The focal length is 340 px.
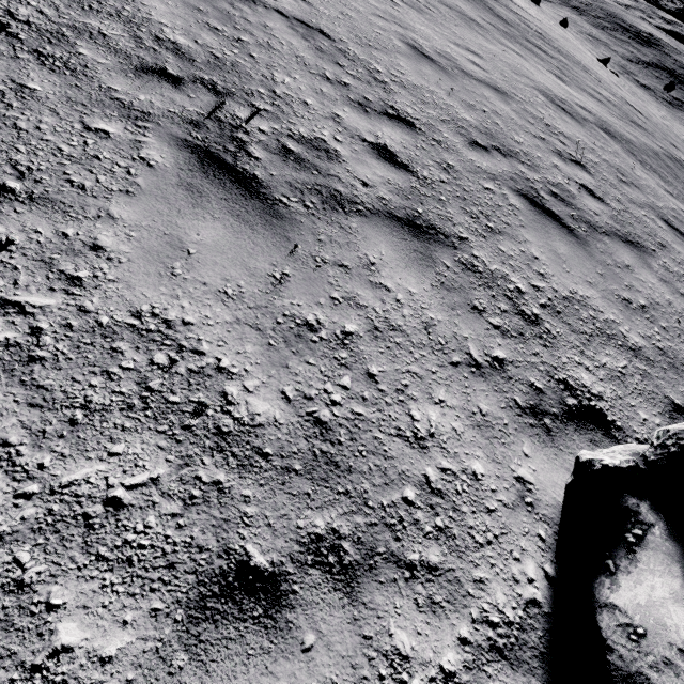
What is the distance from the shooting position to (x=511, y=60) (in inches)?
369

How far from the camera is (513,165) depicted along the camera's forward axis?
509 centimetres

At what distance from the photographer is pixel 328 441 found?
1935 mm

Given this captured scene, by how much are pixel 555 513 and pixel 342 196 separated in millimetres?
2985

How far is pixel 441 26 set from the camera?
8.55 meters

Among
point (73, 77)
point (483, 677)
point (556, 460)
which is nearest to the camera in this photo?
point (483, 677)

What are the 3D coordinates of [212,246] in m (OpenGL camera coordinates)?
(-0.90, 0.66, -2.36)

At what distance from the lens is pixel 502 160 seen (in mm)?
5031

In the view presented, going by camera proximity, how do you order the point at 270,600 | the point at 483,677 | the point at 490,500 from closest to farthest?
1. the point at 270,600
2. the point at 483,677
3. the point at 490,500

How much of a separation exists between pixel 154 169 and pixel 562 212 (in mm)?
5094

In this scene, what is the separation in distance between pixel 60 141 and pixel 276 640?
3240mm

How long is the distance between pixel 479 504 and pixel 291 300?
175 centimetres

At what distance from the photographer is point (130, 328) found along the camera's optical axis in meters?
1.88

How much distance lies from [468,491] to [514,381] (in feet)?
3.52

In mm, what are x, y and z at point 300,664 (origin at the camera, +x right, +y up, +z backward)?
(-167, -1309, -1390)

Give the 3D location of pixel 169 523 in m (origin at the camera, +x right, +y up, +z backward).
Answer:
(-0.75, -0.79, -1.49)

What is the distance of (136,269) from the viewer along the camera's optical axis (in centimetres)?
207

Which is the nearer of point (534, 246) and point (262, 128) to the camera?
point (262, 128)

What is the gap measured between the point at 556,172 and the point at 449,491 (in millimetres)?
5842

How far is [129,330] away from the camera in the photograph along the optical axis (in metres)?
1.87

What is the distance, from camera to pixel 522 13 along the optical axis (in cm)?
1638

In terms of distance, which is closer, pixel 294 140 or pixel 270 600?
pixel 270 600

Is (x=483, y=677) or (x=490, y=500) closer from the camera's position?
(x=483, y=677)
